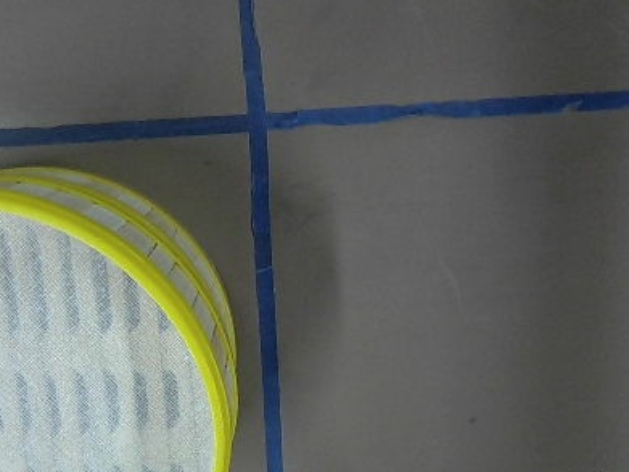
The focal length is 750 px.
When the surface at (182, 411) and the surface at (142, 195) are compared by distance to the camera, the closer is the surface at (182, 411).
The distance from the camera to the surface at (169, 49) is 409 mm.
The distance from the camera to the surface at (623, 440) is 473 mm.
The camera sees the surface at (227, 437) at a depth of 330 mm.
